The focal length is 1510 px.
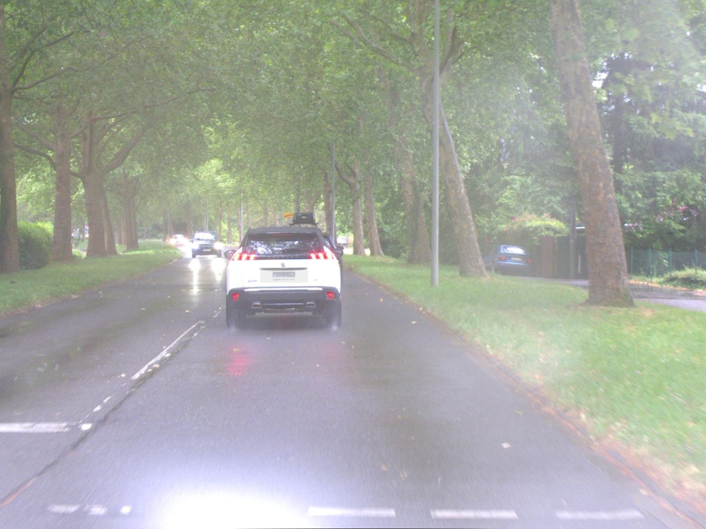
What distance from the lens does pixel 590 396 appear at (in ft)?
41.1

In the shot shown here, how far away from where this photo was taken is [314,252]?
22141mm

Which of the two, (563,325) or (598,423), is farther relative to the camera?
(563,325)

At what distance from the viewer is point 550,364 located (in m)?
15.4

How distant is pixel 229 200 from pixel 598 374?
9.80 metres

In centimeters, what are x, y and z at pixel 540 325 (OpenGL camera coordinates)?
(254, -82, -2052)

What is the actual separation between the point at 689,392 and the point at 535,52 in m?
30.4

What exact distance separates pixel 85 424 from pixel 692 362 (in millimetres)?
6128

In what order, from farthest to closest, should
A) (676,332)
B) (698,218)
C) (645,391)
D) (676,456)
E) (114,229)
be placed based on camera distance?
1. (114,229)
2. (698,218)
3. (676,332)
4. (645,391)
5. (676,456)

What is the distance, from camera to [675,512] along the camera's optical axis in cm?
823

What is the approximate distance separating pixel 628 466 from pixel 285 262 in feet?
41.5

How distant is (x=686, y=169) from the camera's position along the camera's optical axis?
4841 cm

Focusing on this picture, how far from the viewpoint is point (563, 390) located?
13.4 metres

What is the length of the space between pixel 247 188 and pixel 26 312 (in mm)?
6034

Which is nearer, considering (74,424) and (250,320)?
(74,424)

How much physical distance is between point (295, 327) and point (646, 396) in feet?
33.9

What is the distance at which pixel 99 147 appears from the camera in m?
77.9

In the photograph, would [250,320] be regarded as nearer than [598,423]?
No

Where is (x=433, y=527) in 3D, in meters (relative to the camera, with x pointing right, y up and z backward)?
(0.41, -1.34, -7.79)

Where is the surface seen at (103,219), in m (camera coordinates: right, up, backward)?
(-12.86, 2.29, -78.00)

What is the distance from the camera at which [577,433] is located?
11.1 meters

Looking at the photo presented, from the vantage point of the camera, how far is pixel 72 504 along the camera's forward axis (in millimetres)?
8367

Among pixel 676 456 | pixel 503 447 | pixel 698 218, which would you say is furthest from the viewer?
pixel 698 218
